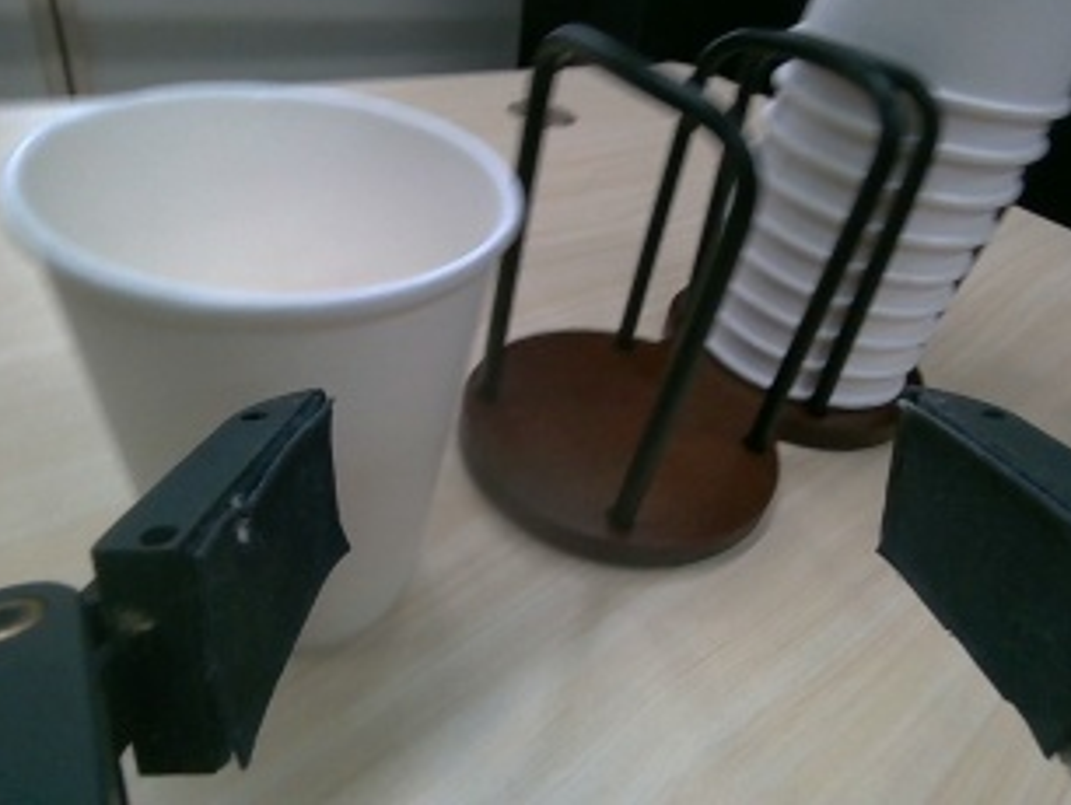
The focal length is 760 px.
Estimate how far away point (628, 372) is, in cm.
27.4
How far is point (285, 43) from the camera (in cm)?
144.4
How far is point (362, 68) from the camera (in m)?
1.578
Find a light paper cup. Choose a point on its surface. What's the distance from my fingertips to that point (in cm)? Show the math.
Where the fingertips would meet: pixel (608, 429), depth ≈ 11.2 cm
Light paper cup: pixel (267, 225), depth ≈ 18.0 cm
Ahead = object depth − fingertip depth = 18.0 − 11.2 = 6.8 cm
Right of the fingertips ≈ -7.4 cm
Down from the fingertips ≈ -4.4 cm
Straight-line distance = √(ahead² + right² + down²) = √(6.8² + (-7.4)² + (-4.4)²) = 11.0 cm
